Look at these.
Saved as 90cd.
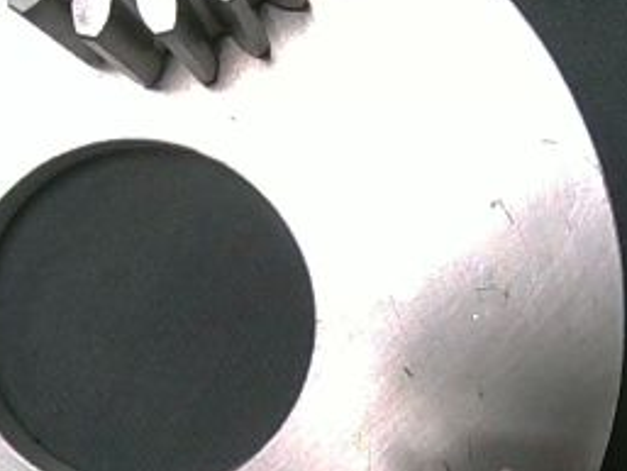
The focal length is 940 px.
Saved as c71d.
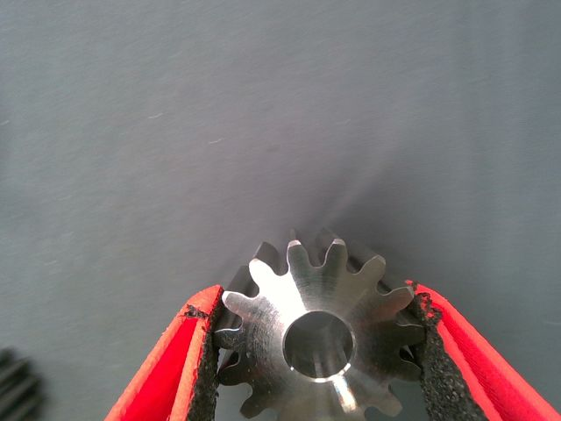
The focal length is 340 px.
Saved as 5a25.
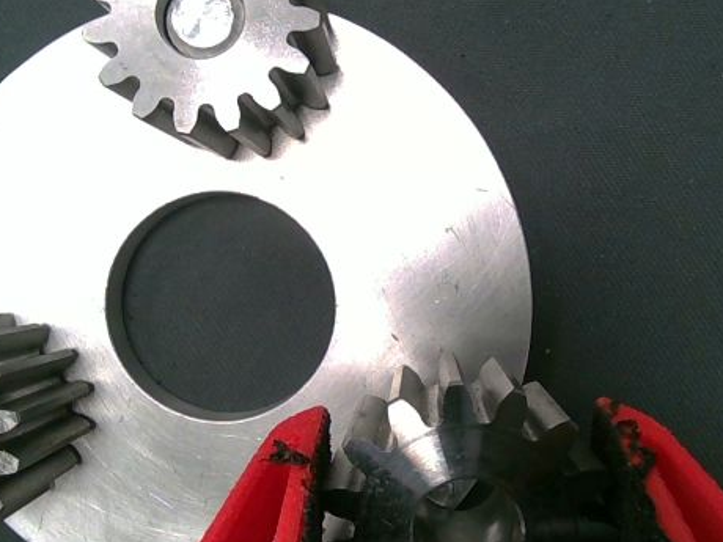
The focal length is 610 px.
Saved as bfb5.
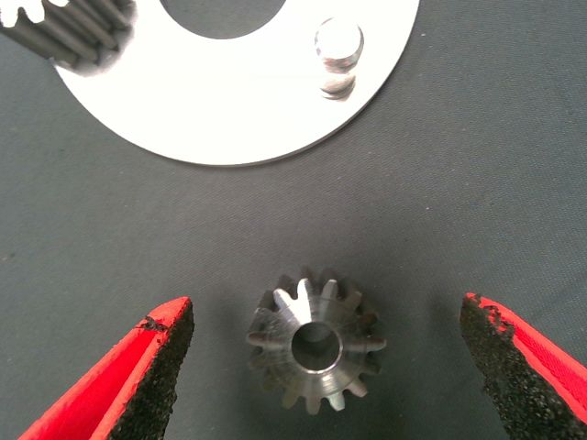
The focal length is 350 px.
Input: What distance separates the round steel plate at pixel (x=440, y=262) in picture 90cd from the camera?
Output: About 131 mm
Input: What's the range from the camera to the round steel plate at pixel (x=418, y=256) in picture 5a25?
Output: About 133 mm
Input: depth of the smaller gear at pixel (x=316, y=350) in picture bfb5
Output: About 116 mm
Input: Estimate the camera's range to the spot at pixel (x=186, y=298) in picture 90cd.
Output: About 140 mm
